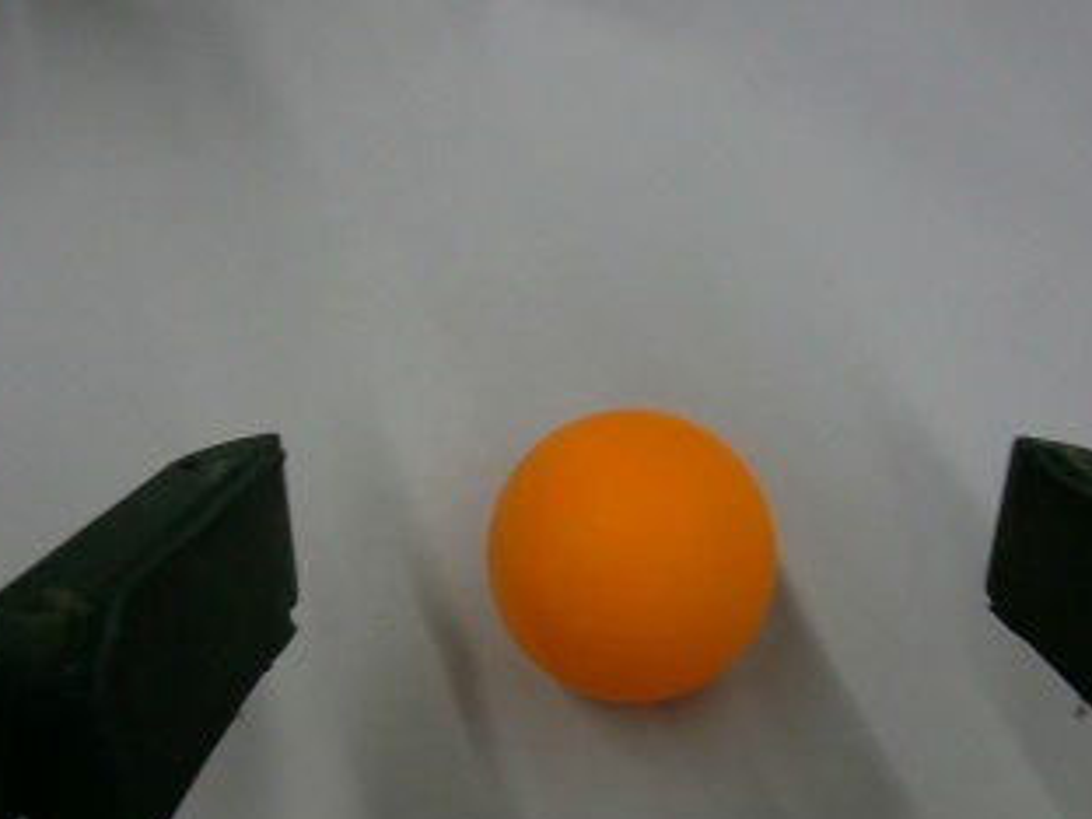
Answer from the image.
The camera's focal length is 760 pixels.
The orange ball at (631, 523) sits 9.1 centimeters from the camera.
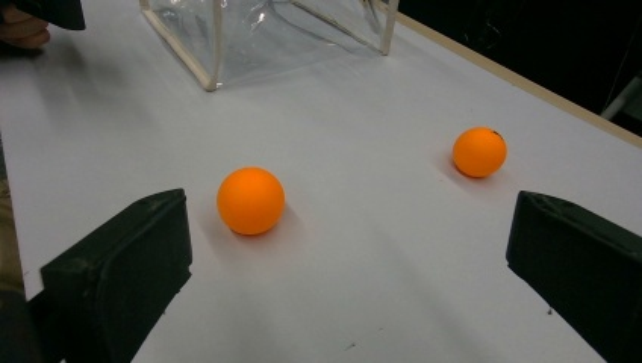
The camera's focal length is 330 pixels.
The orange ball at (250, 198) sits 18.1 centimeters from the camera.
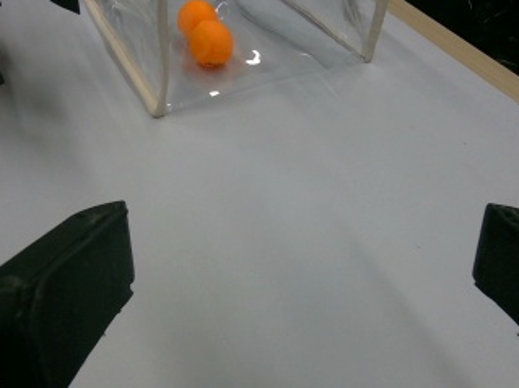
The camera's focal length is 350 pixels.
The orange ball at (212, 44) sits 31.1 centimeters from the camera.
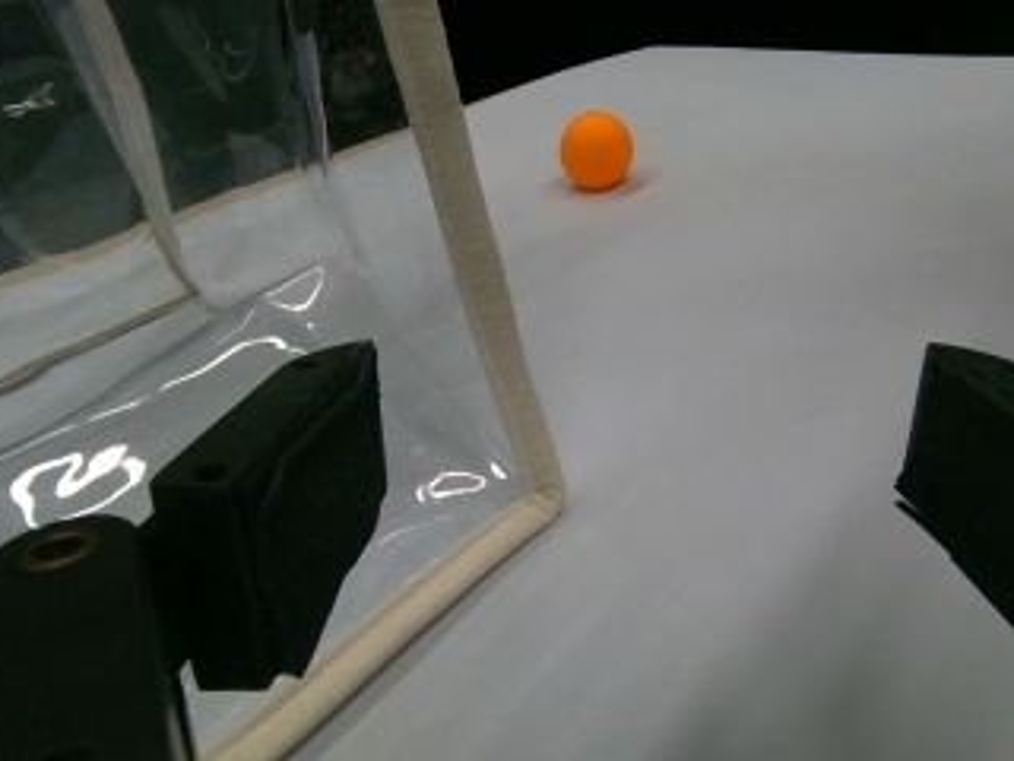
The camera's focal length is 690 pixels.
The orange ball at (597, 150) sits 35.4 centimeters from the camera.
